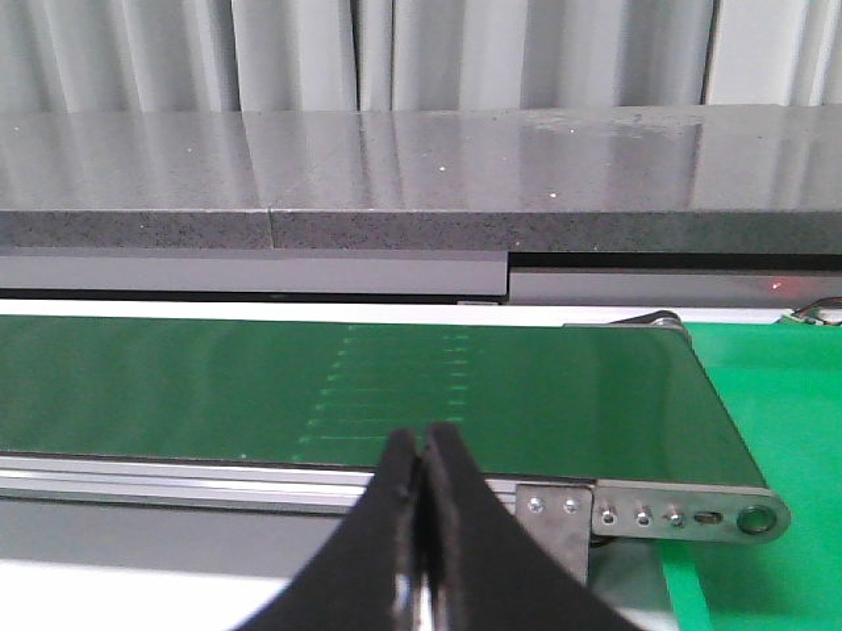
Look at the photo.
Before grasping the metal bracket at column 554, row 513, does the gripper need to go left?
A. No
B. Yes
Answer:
A.
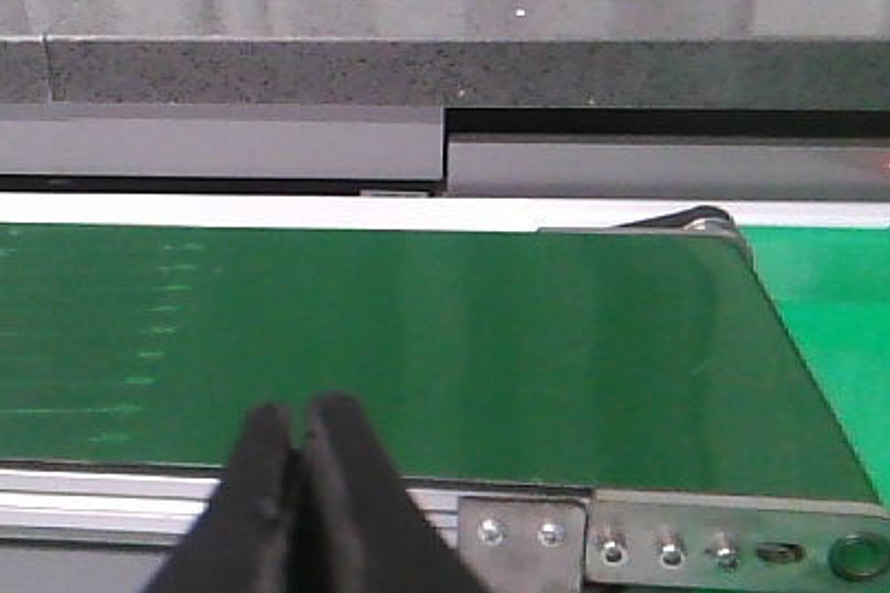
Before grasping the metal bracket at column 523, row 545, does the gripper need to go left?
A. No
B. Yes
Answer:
A.
